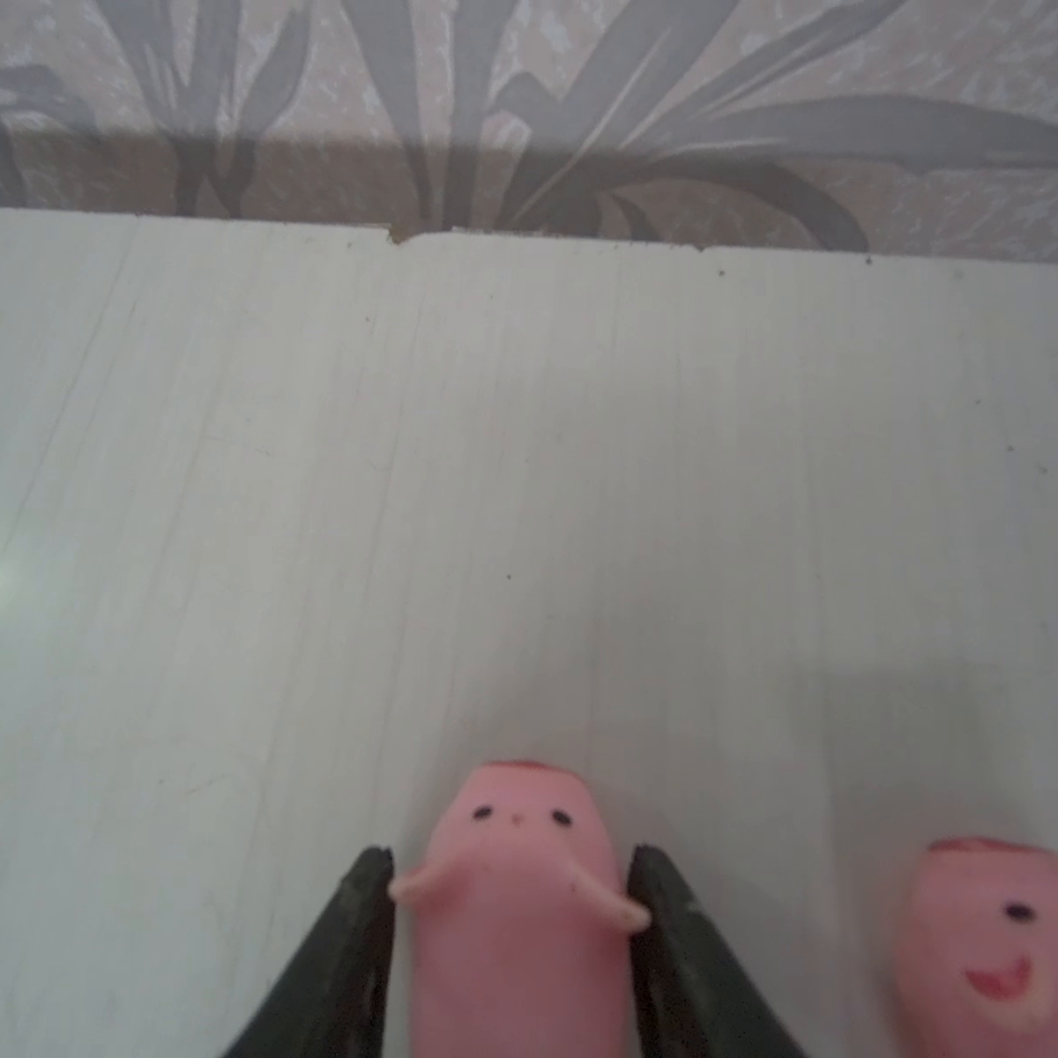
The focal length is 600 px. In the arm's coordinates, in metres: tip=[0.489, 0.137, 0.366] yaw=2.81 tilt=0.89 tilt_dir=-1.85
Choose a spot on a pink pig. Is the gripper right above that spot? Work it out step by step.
Pink pig: pixel (528, 920)
Where the gripper would land: (495, 874)
Offset right in the image ≈ 0.005 m
Offset up in the image ≈ -0.003 m
Image right, in the arm's axes = (cos(yaw), sin(yaw)) = (cos(2.81), sin(2.81)) = (-0.946, 0.326)
Image up, in the arm's axes = (-sin(yaw), cos(yaw)) = (-0.326, -0.946)
Move = offset right × image right + offset up × image up = 0.005 × (-0.946, 0.326) + (-0.003) × (-0.326, -0.946) = (-0.004, 0.004) m
Goal = tip + move = (0.489, 0.137) + (-0.004, 0.004) = (0.485, 0.141) m
Length of the move = √((-0.004)² + 0.004²) = 0.006 m
Lined up (within 0.02 m)? 0.006 < 0.02, so yes
